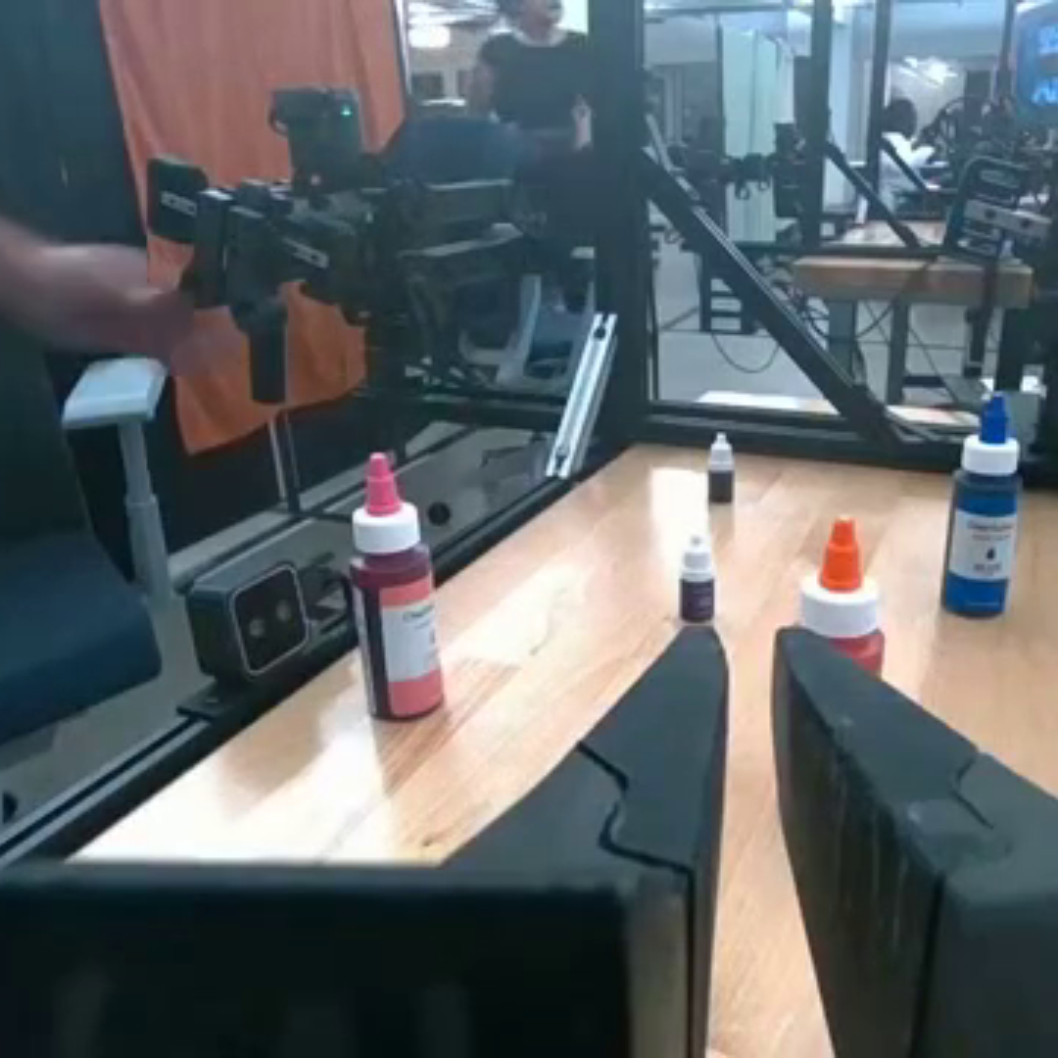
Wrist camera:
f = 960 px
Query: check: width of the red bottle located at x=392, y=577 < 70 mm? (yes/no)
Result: yes
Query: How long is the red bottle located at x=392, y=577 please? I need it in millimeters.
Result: It comes to about 119 mm.
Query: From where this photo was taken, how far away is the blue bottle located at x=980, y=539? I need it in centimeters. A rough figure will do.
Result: I'd say 50 cm.
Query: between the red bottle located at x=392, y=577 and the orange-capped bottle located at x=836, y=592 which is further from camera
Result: Farther: the red bottle
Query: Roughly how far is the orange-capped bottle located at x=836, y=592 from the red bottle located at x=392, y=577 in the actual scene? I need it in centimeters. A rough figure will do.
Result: Somewhere around 19 cm.
